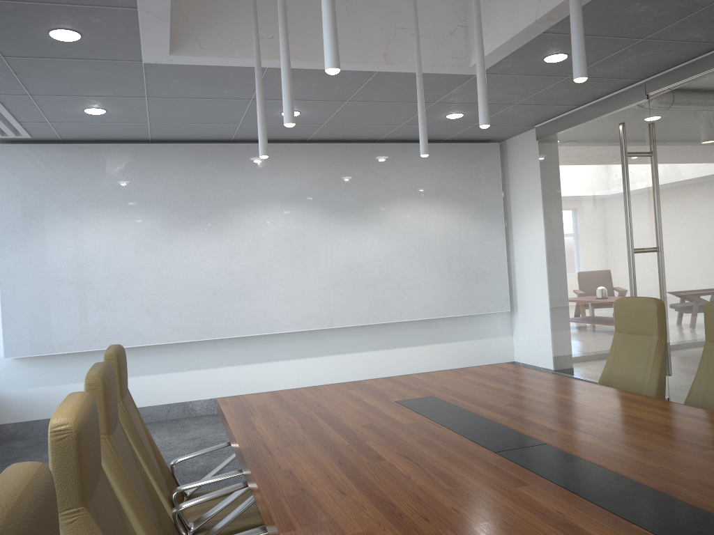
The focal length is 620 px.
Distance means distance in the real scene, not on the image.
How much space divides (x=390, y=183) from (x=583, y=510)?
6810 mm

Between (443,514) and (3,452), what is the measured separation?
6.34 meters

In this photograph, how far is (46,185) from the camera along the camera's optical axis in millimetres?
7245

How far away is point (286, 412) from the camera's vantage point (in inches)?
147

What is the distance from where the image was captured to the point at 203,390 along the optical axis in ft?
26.0

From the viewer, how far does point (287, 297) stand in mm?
8065

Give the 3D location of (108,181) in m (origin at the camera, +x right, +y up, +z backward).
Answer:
(-2.99, 1.04, -7.45)

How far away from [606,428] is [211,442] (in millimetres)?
4654

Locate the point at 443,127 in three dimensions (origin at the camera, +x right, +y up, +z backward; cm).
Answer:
(112, 182, -802)

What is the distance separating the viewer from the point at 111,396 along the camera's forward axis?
2.45 meters

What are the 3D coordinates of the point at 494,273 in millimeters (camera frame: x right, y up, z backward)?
(1991, -86, -8985)

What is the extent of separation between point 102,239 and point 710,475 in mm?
6832

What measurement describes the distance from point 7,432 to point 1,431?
0.23ft

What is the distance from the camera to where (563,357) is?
8.10 m

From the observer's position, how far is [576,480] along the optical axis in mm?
2290

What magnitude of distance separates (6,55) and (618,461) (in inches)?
191

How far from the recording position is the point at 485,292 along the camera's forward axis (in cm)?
893

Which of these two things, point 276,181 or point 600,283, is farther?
point 276,181

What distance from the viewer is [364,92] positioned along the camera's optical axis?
6.20m

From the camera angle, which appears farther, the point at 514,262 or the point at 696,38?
the point at 514,262

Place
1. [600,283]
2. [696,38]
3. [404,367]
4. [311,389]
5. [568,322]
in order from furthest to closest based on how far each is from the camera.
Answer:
[404,367], [568,322], [600,283], [696,38], [311,389]

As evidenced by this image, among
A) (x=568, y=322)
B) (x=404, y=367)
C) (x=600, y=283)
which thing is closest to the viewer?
(x=600, y=283)
